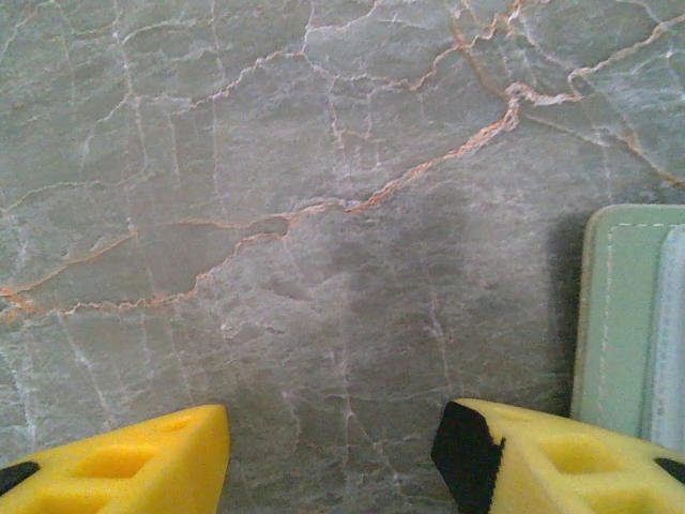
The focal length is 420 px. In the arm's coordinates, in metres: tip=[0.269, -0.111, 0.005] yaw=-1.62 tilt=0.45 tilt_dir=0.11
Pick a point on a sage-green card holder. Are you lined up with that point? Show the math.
Sage-green card holder: pixel (617, 382)
Where the gripper would land: (342, 413)
Offset right in the image ≈ 0.056 m
Offset up in the image ≈ 0.009 m
Image right, in the arm's axes = (cos(yaw), sin(yaw)) = (cos(-1.62), sin(-1.62)) = (-0.049, -0.999)
Image up, in the arm's axes = (-sin(yaw), cos(yaw)) = (0.999, -0.049)
Move = offset right × image right + offset up × image up = 0.056 × (-0.049, -0.999) + 0.009 × (0.999, -0.049) = (0.006, -0.056) m
Target = tip + move = (0.269, -0.111) + (0.006, -0.056) = (0.275, -0.167) m
Distance to move = √(0.006² + (-0.056)²) = 0.056 m
Lined up (within 0.02 m)? 0.056 ≥ 0.02, so no
